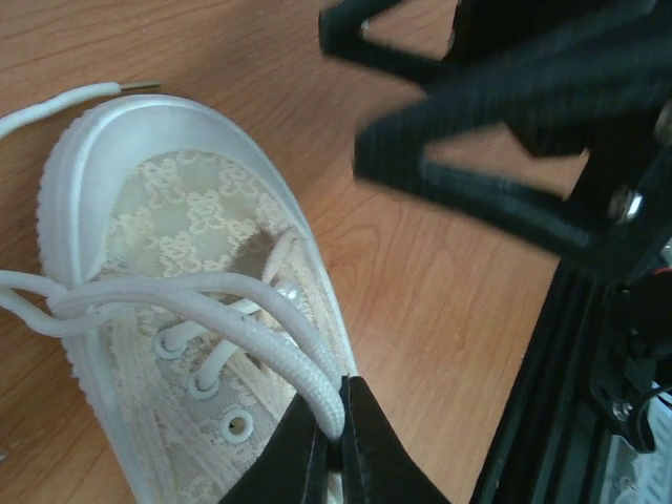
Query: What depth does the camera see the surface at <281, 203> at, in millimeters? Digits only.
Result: 156
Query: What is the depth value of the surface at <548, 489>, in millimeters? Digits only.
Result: 248
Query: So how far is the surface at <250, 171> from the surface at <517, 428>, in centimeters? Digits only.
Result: 22.5
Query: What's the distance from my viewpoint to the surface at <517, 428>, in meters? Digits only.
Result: 0.252
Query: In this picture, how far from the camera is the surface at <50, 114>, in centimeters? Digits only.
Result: 16.8
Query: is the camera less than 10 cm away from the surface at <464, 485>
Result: Nope
